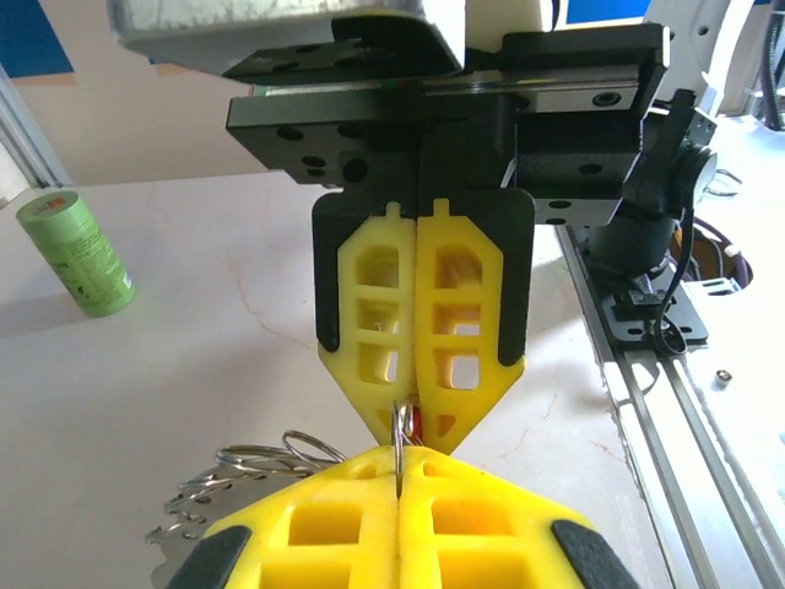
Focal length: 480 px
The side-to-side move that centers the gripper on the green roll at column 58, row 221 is 0.274m to the left.
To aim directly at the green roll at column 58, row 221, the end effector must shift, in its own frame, down.
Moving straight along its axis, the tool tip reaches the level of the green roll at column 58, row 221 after 0.301m.
